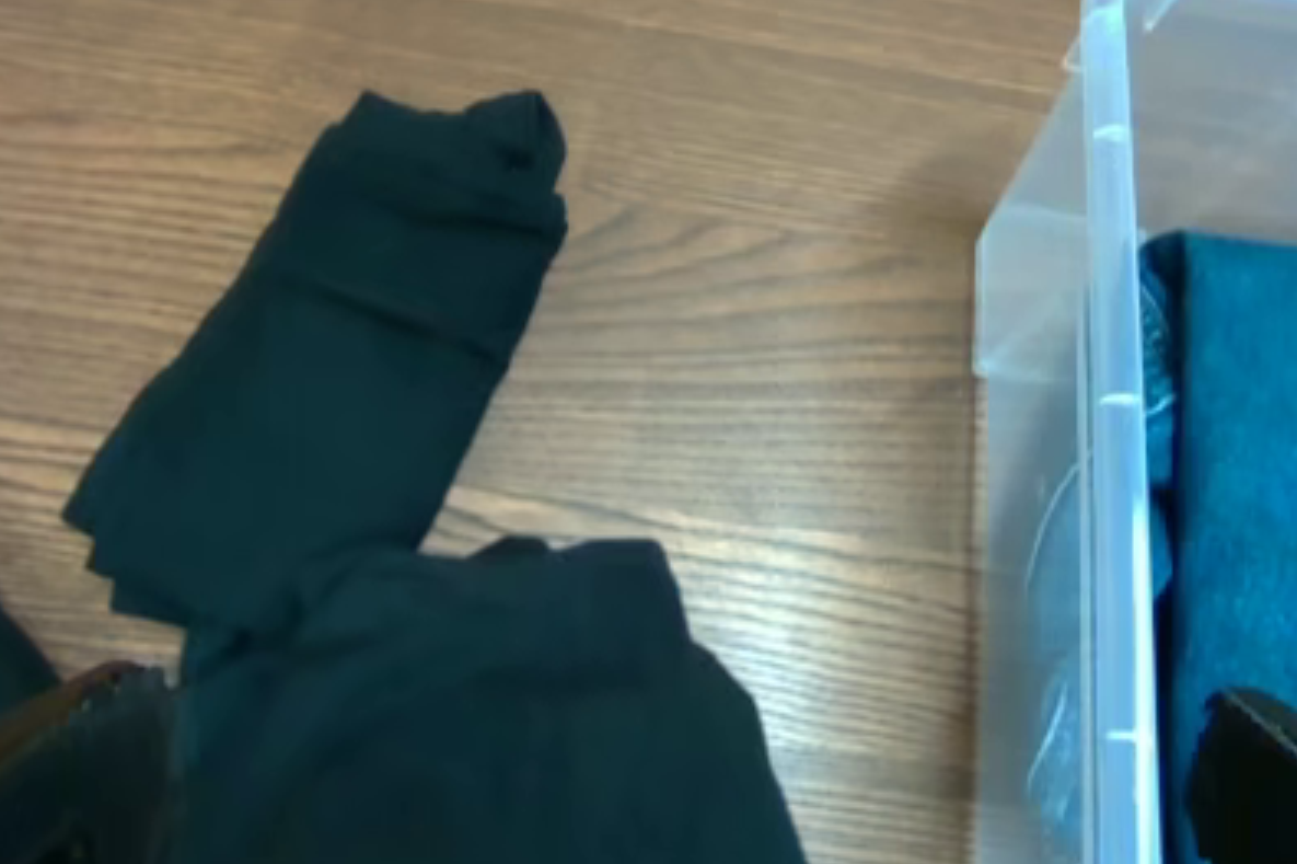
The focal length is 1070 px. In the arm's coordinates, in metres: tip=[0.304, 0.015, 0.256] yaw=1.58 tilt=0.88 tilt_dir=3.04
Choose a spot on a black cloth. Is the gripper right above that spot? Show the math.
Black cloth: at (471, 750)
Where the gripper would land: (561, 787)
Offset right in the picture ~ -0.026 m
Offset up in the picture ~ 0.009 m
Picture right, in the arm's axes = (cos(yaw), sin(yaw)) = (cos(1.58), sin(1.58)) = (-0.009, 1.000)
Picture up, in the arm's axes = (-sin(yaw), cos(yaw)) = (-1.000, -0.009)
Move = offset right * picture right + offset up * picture up = -0.026 * (-0.009, 1.000) + 0.009 * (-1.000, -0.009) = (-0.009, -0.026) m
Target = tip + move = (0.304, 0.015) + (-0.009, -0.026) = (0.295, -0.011) m
Length of the move = sqrt((-0.009)**2 + (-0.026)**2) = 0.028 m
Lined up (within 0.02 m)? 0.028 >= 0.02, so no
